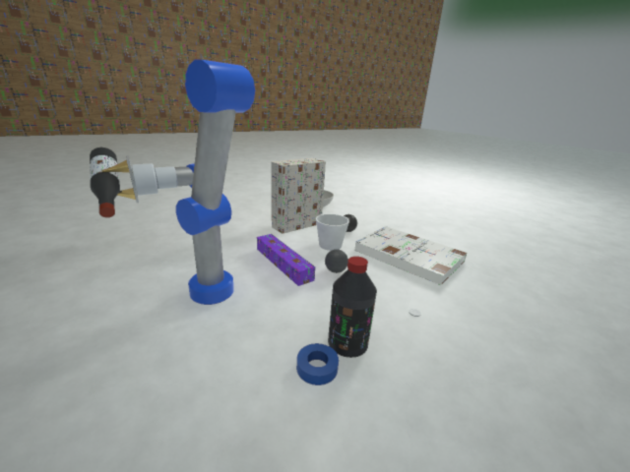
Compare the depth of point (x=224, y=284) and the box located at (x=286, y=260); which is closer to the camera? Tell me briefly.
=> Should be point (x=224, y=284).
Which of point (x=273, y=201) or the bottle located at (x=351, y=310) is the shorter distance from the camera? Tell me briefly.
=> Pretty sure it's the bottle located at (x=351, y=310).
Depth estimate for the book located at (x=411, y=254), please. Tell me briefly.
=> Estimated at 31.3 inches.
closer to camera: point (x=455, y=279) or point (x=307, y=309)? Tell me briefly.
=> Should be point (x=307, y=309).
